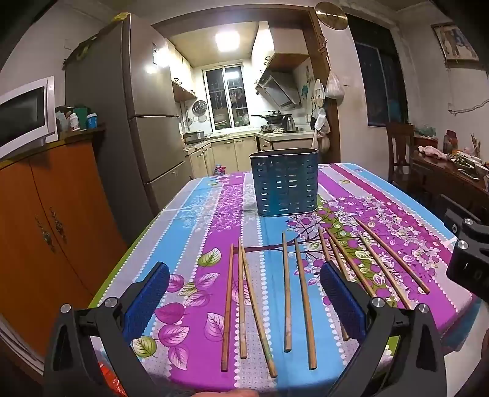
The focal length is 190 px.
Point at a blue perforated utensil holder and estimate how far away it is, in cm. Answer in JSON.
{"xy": [284, 174], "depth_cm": 38.7}
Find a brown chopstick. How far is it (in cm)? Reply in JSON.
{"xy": [287, 338], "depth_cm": 16.8}
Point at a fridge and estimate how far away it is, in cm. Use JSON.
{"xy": [114, 76], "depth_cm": 61.7}
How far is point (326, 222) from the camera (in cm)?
37.3
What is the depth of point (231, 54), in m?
2.500
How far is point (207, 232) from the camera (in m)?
0.412
